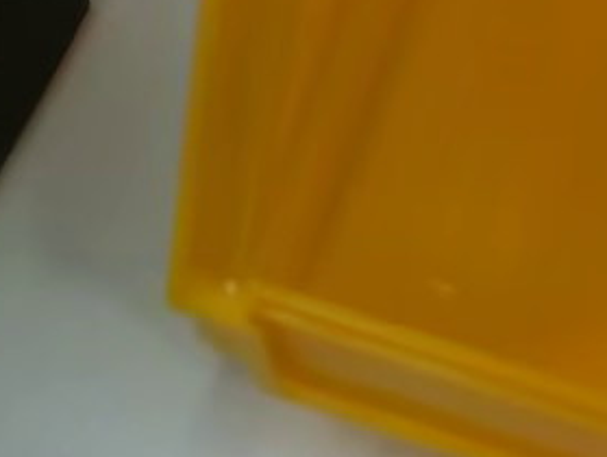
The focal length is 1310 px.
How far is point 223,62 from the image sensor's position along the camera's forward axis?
186 millimetres

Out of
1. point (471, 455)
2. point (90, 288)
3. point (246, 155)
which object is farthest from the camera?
point (90, 288)

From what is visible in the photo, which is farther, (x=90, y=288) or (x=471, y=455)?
(x=90, y=288)

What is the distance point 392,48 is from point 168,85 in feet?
0.167

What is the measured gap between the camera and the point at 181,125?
0.968 feet

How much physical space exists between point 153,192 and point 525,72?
8.7cm

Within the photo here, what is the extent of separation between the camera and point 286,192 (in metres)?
0.235

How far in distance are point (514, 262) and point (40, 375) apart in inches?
4.01

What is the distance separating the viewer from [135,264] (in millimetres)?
280

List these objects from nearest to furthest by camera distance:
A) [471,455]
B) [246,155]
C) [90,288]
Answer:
[246,155], [471,455], [90,288]

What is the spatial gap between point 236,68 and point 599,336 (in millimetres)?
120

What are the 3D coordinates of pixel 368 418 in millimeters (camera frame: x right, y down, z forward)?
(12, 35, 238)

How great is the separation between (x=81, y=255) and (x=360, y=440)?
7.1cm

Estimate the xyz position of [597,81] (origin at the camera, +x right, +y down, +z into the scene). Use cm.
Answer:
(6.5, -3.2, 29.9)

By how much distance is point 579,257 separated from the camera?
28.1 cm

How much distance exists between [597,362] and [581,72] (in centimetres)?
6.8

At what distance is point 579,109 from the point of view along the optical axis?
296mm

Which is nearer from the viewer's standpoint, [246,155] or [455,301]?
[246,155]

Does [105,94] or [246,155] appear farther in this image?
[105,94]

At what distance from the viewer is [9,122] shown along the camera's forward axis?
0.930 ft

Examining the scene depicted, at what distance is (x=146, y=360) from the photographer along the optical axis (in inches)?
10.64

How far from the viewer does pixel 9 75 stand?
0.901 feet

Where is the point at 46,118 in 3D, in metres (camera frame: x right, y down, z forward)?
(-0.058, -0.025, 0.294)
